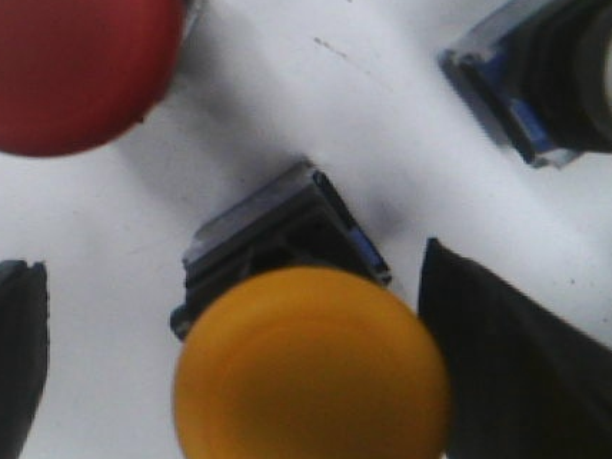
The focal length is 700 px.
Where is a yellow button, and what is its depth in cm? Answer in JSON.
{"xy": [311, 399], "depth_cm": 9.5}
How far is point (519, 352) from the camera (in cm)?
8.7
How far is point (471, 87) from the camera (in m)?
0.16
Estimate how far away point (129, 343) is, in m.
0.18
